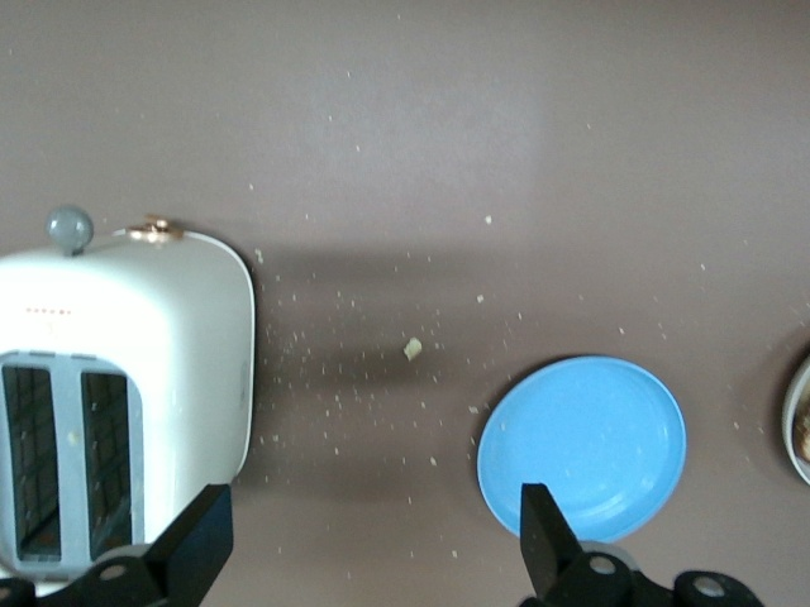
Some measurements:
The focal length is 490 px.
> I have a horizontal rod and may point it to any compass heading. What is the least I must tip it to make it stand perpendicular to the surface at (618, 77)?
90 deg
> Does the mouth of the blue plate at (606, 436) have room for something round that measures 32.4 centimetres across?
no
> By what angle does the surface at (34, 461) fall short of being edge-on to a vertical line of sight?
10 deg
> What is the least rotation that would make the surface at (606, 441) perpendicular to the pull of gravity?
1 deg
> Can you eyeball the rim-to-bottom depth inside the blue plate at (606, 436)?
1.9 centimetres
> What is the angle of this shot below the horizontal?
77 deg
